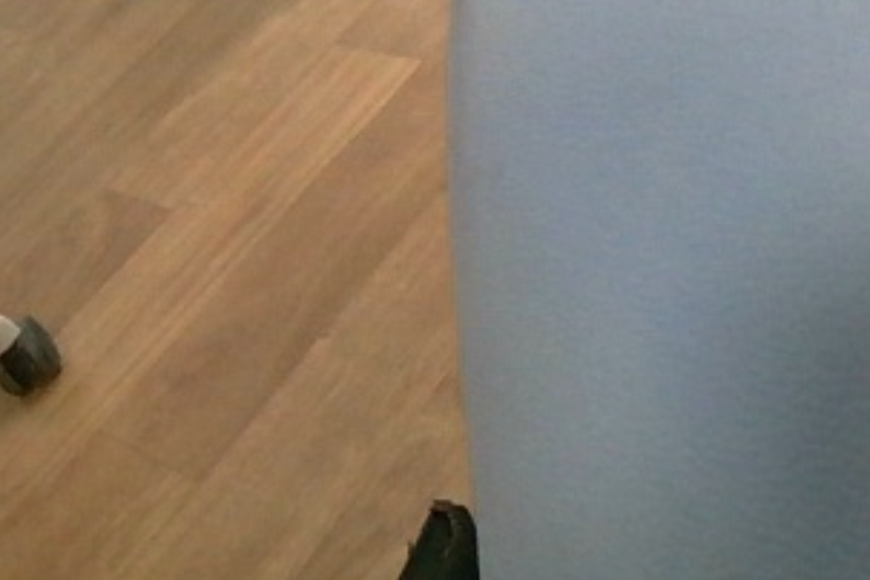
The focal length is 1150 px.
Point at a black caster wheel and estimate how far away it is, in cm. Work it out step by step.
Location: (30, 366)
Endpoints: (1, 386), (50, 337)
Apparent size = √((50 - 1)² + (386 - 337)²) = 69 px
Real size ≈ 5.0 cm
Distance from the camera = focal length × real size / apparent size = 1150 × 5.0 / 69 = 83.3 cm
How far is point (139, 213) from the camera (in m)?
0.988
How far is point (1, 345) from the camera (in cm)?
81.9
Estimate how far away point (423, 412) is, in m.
0.727
